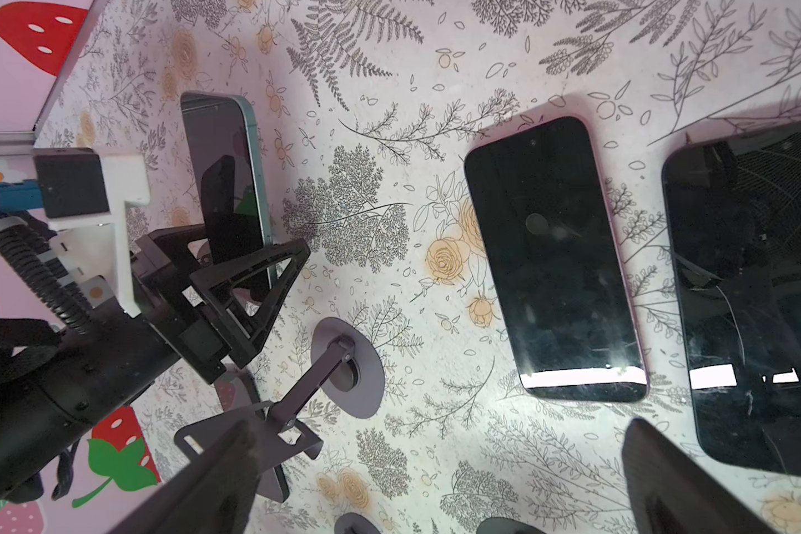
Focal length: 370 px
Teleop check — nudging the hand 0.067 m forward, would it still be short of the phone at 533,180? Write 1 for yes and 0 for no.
1
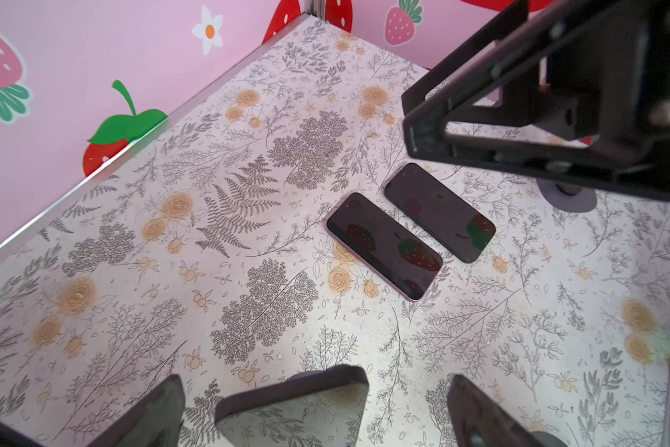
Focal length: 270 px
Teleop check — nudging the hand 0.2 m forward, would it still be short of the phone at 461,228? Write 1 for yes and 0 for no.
1
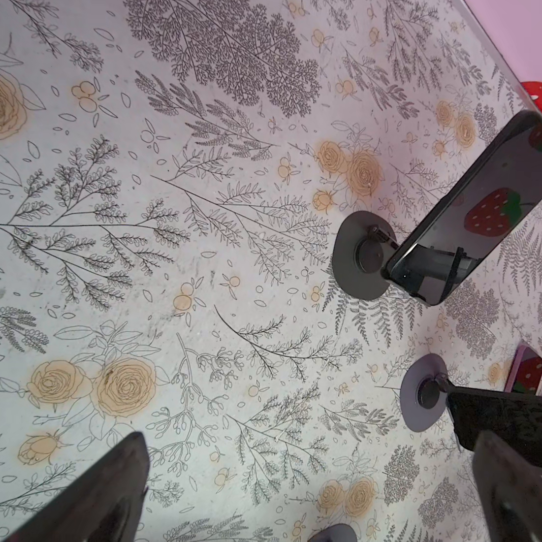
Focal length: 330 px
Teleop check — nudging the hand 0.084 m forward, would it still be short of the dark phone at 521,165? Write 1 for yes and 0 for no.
1
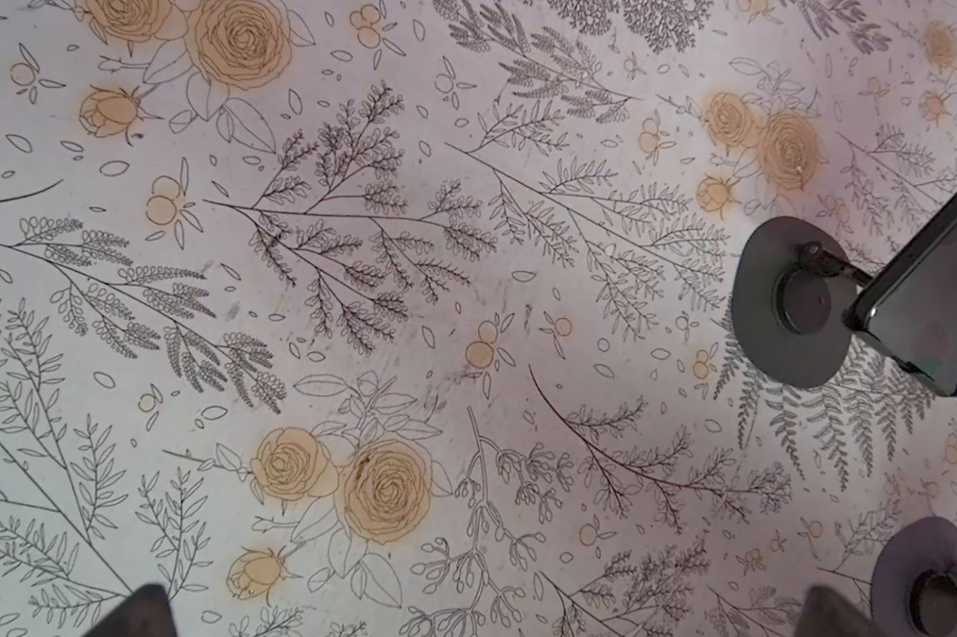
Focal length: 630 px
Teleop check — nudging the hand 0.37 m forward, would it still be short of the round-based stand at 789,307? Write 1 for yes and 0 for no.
0
